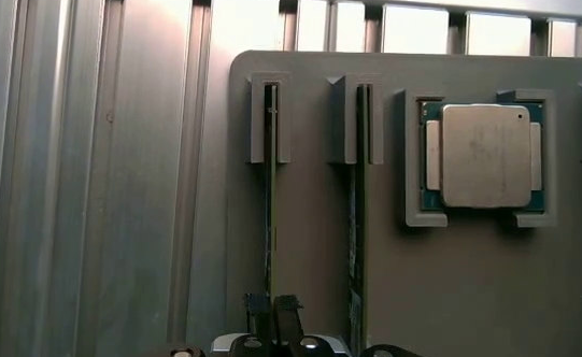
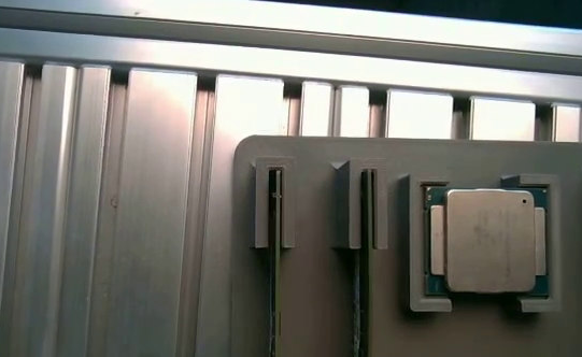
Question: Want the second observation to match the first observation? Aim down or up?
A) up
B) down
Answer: B)

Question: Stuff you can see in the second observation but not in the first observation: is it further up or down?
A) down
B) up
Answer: B)

